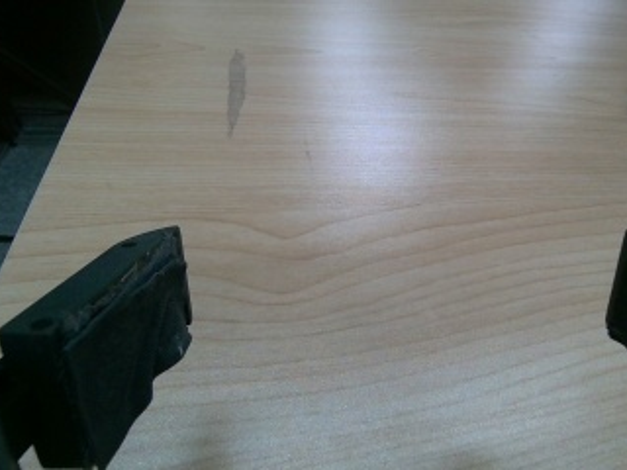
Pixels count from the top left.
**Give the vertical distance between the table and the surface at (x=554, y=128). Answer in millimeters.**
0 mm.

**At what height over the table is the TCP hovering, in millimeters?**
33 mm.

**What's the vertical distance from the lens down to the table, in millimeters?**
119 mm.

